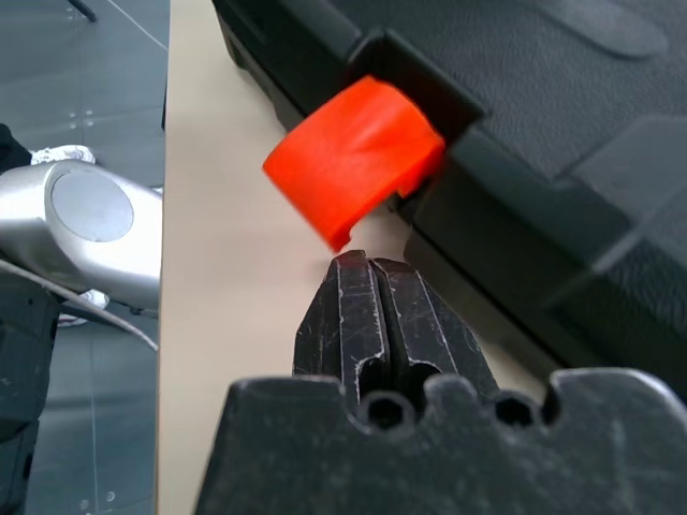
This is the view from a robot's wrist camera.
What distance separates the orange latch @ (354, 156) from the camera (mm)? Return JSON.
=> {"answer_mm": 102}
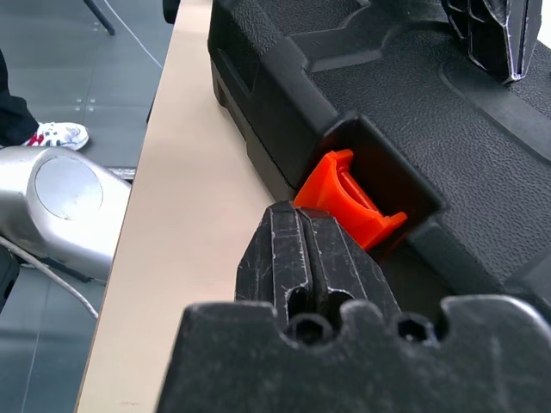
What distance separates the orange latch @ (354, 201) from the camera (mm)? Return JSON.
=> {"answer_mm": 96}
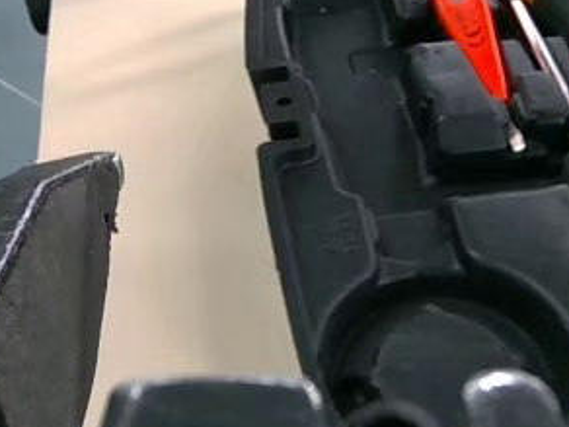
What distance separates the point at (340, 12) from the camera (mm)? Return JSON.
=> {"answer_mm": 297}
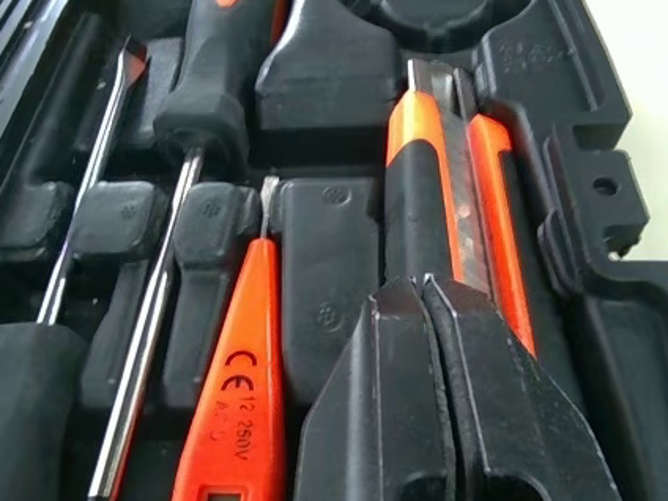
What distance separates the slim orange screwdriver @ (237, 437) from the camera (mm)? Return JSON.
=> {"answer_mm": 103}
